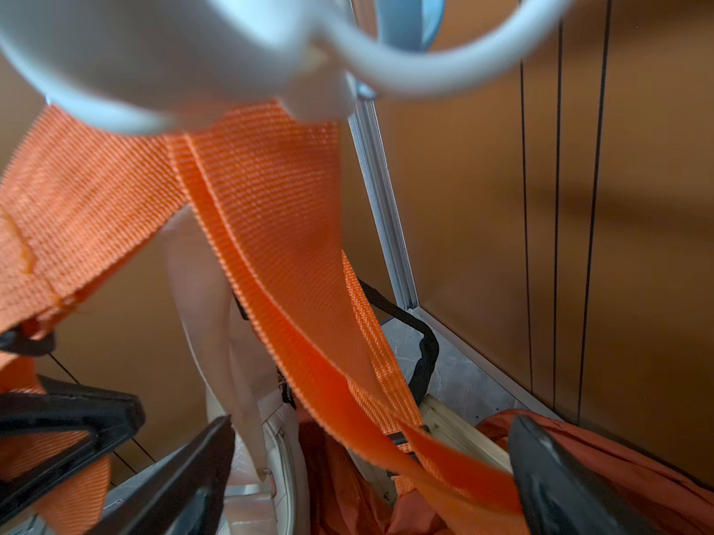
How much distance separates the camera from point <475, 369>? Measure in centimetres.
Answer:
Around 53.2 centimetres
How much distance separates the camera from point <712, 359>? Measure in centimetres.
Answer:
Around 23.8 centimetres
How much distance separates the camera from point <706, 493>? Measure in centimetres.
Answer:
Around 27.4 centimetres
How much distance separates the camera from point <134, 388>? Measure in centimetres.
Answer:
Around 57.8 centimetres
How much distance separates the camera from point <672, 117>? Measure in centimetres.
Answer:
Around 19.8 centimetres
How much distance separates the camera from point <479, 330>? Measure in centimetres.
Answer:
Around 54.9 centimetres
